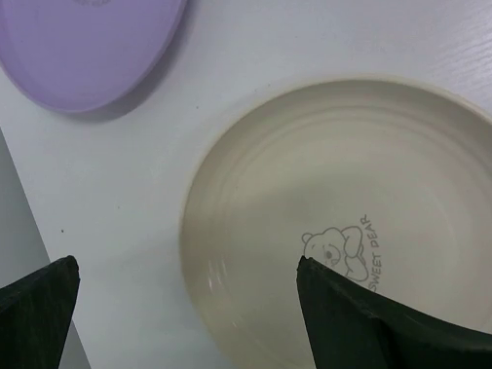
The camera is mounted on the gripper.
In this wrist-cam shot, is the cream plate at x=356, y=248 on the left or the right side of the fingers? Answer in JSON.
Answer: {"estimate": "right"}
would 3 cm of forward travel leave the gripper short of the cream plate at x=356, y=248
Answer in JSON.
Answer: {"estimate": true}
